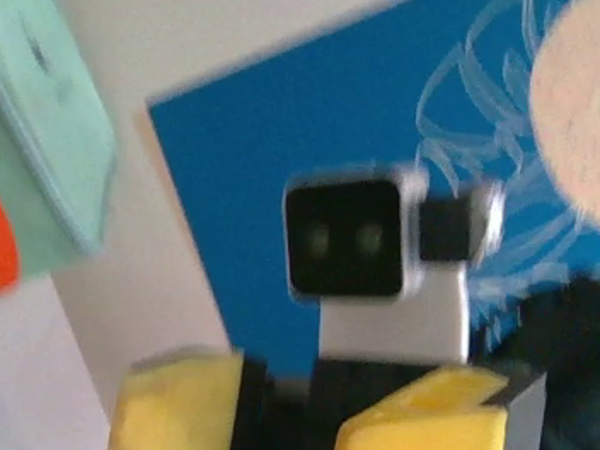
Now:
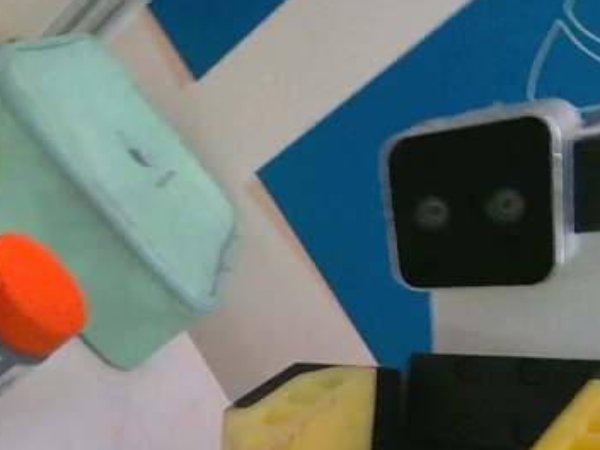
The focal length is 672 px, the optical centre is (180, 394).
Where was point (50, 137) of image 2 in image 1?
out of view
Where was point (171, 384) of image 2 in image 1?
[25, 315]
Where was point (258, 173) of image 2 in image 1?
[149, 107]
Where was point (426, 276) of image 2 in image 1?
moved
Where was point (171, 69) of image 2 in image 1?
out of view
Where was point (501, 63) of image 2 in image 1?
[401, 72]
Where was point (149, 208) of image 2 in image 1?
[50, 124]
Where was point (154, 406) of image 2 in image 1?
[9, 339]
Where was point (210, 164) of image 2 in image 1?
[98, 78]
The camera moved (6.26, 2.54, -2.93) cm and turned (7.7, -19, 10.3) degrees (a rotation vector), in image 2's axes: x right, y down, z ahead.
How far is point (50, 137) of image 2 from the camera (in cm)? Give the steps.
In image 1: out of view, so can't triangulate
Estimated depth ≈ 42.4 cm
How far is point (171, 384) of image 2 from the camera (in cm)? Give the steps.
In image 1: (25, 315)
Lens distortion: small
Without the rotation = (25, 315) rotated by (-7.7, 19, -10.3) degrees = (247, 415)
Parallax in x = 247 - 171 = 76 px
Pixels from centre = 247 - 180 = 67 px
Depth = (focal length * move right - pixels from centre * move ahead) / parallax = (672 * 6.26 - 67 * (-2.93)) / 76 = (4206.72 - (-196.31)) / 76 = 4403.03 / 76 = 57.9 cm
